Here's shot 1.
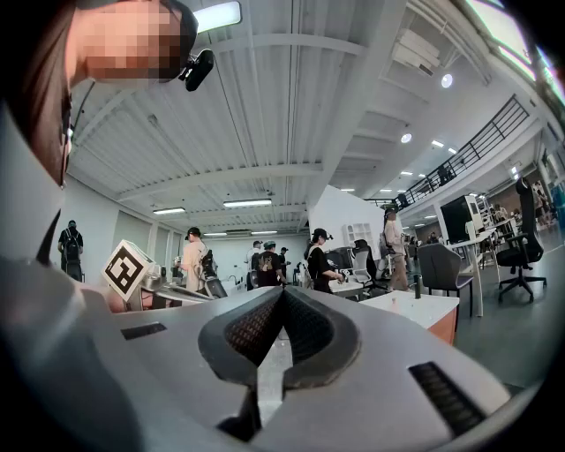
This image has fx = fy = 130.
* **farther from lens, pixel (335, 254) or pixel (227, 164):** pixel (335, 254)
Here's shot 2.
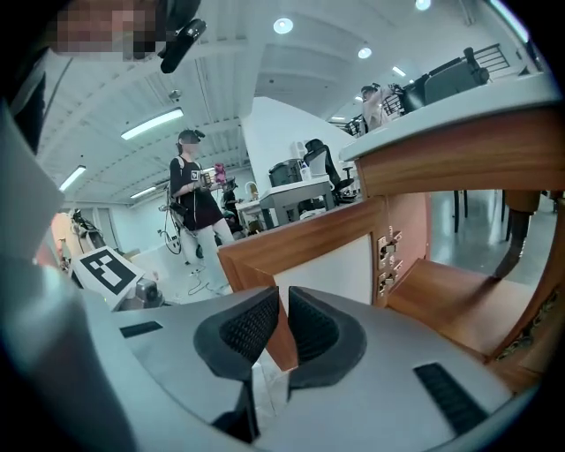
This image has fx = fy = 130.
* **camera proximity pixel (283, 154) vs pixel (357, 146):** pixel (357, 146)
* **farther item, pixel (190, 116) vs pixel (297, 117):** pixel (297, 117)
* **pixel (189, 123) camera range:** 2.18 meters
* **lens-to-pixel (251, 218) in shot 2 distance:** 2.48 meters
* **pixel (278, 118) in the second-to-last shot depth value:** 1.54 meters
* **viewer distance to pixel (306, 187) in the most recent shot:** 0.79 meters
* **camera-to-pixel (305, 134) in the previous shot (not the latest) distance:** 1.83 meters
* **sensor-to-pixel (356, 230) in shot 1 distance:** 4.34 meters
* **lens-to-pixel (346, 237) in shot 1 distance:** 4.23 meters
